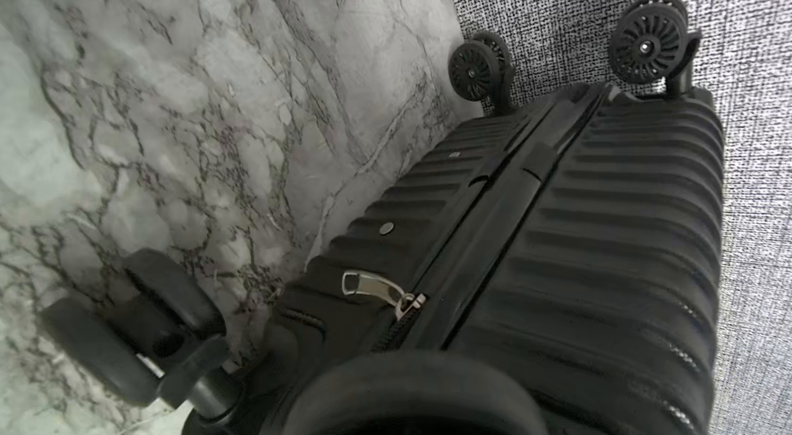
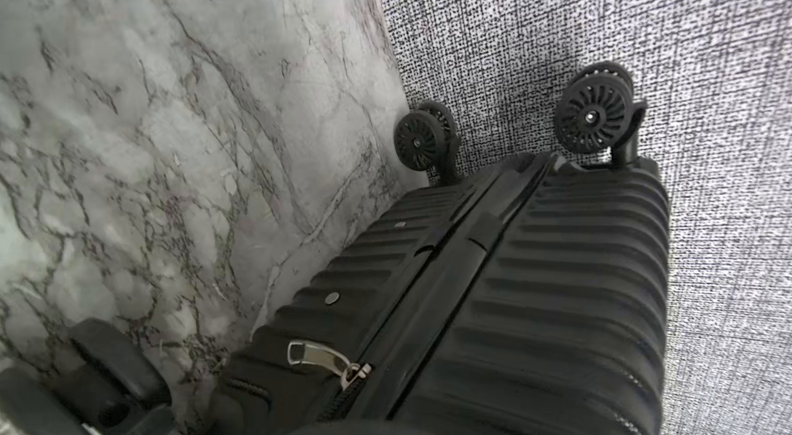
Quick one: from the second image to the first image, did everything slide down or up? Up.
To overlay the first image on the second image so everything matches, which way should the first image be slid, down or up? Down.
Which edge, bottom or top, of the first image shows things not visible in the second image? Bottom.
